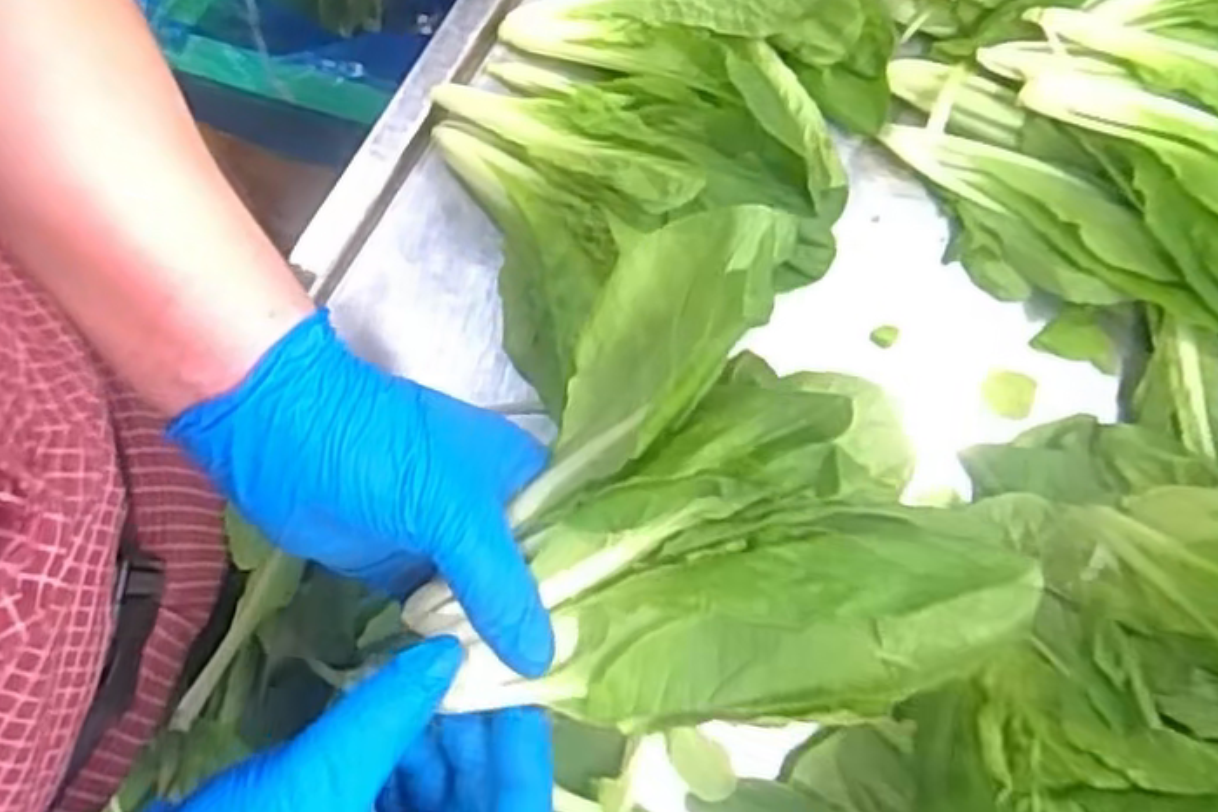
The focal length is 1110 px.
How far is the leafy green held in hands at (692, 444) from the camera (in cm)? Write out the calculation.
Opposite edges: (412, 599), (1040, 595)
Real size: about 20.3 cm
Apparent size = sqrt((1040 - 412)^2 + (599 - 595)^2) = 628 px
Distance = focal length * real size / apparent size = 1110 * 20.3 / 628 = 35.9 cm
